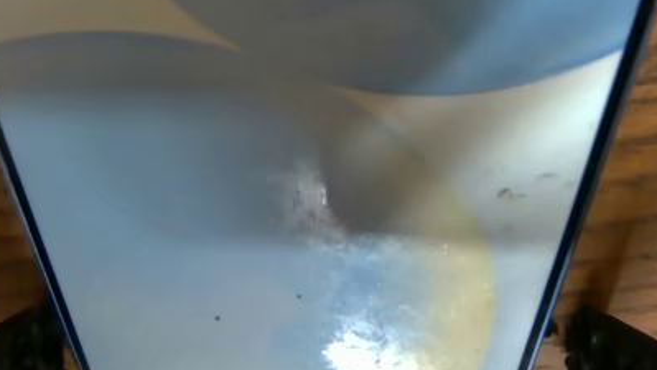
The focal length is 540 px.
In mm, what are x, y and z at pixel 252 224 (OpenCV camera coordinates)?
(-11, 6, 78)

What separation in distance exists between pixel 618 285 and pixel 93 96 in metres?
0.087

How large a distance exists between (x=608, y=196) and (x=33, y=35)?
0.081 m

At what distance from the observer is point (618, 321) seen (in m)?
0.089

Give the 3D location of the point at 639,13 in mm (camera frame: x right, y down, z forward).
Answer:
(36, -20, 61)

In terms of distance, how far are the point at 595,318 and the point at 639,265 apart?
0.038ft

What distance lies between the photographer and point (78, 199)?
2.97 inches

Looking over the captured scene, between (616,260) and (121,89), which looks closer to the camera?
(121,89)

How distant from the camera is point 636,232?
84 millimetres

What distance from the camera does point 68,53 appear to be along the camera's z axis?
6.2 centimetres

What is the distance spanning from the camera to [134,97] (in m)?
0.066

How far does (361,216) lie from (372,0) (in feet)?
0.102

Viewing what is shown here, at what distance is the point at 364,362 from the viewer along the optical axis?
0.317 feet

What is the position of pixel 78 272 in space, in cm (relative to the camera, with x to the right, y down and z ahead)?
(-3.9, 1.4, 8.4)

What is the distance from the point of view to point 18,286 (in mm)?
92

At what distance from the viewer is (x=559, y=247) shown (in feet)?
0.268

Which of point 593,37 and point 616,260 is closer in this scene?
point 593,37

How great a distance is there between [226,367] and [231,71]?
0.189 ft

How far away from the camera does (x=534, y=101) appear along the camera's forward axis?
67 mm

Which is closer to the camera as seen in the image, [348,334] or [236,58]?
[236,58]

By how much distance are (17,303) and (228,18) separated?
0.225 ft
